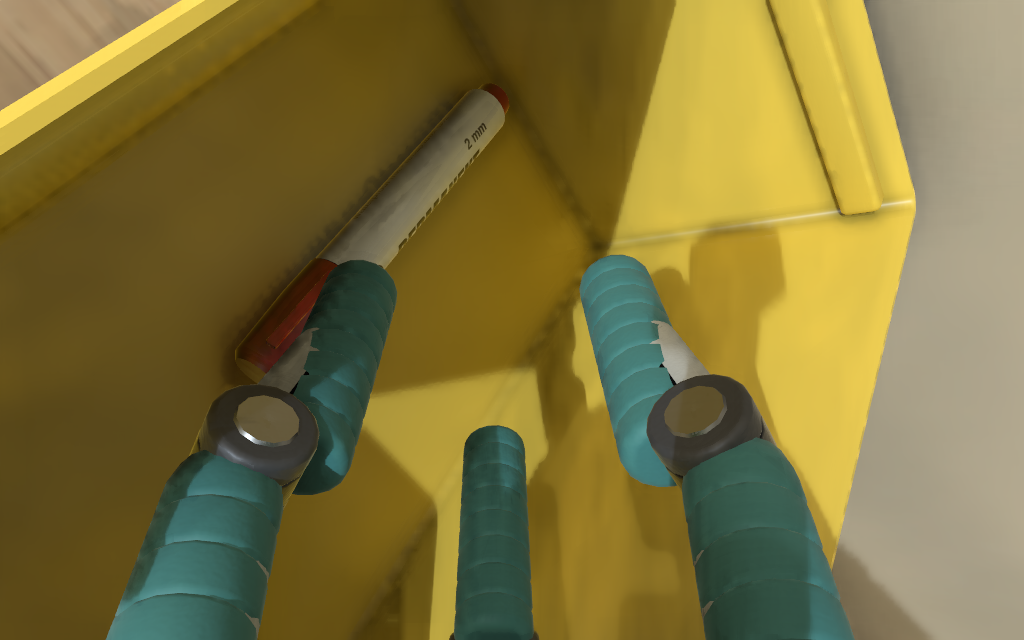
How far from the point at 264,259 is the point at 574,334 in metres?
0.12

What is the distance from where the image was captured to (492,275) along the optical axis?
245 mm

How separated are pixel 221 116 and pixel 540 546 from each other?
0.14m

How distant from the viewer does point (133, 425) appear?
0.16 m

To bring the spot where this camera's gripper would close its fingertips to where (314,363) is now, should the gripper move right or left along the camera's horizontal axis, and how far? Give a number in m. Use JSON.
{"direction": "left", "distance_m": 0.025}

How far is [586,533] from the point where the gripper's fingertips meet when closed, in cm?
7.5

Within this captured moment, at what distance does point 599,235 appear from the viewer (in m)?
0.29

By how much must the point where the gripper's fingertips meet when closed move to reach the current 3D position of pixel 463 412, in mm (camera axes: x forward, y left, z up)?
(103, 13, -20)

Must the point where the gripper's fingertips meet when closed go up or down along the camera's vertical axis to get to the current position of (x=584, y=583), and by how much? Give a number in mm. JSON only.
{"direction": "down", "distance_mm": 55}

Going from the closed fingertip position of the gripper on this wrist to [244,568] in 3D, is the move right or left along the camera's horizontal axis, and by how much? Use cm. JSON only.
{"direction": "left", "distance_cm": 2.4}

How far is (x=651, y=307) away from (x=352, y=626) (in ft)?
0.47

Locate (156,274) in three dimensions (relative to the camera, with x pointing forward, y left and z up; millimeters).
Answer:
(162, 86, 11)

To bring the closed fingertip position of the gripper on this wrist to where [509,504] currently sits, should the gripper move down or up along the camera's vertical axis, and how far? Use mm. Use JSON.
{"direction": "down", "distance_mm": 25}

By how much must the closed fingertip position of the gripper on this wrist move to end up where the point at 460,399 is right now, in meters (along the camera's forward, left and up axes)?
(0.102, 0.014, -0.016)

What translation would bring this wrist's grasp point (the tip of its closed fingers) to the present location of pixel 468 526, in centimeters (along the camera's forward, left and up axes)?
(0.1, 0.4, -2.8)

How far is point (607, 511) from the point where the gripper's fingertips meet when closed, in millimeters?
75

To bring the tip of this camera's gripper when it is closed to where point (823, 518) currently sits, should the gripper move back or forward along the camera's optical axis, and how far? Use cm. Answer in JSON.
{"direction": "forward", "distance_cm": 2.3}

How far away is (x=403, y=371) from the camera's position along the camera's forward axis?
214 millimetres

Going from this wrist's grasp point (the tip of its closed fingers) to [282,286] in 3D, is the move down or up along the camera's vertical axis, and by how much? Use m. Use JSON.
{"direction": "up", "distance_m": 0.021}

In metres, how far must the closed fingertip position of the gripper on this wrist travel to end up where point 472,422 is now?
0.11
